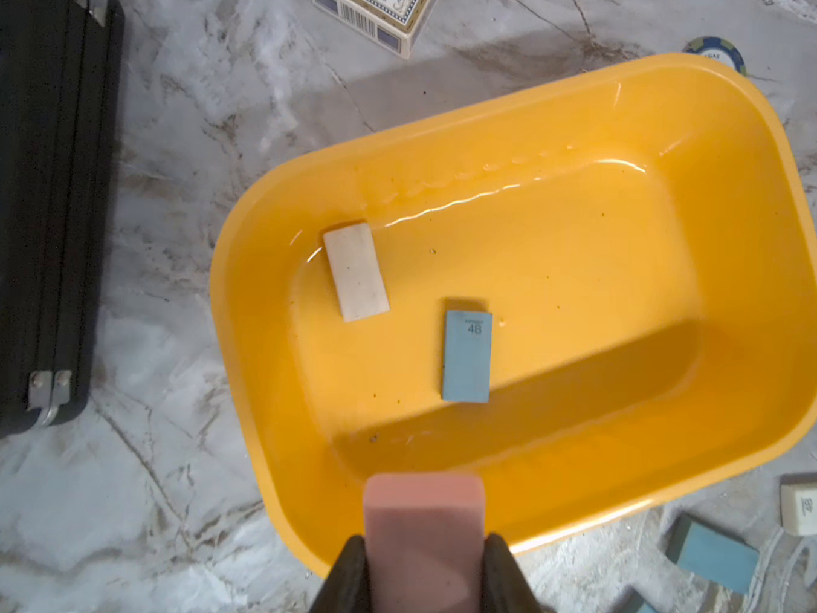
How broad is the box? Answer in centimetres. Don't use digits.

sixteen centimetres

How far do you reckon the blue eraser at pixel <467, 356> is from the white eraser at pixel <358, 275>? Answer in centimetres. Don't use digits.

seven centimetres

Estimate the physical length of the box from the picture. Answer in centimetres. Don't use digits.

twenty-four centimetres

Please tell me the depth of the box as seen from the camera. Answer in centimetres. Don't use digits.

eighteen centimetres

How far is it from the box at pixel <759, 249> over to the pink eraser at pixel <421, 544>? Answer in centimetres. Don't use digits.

twenty centimetres

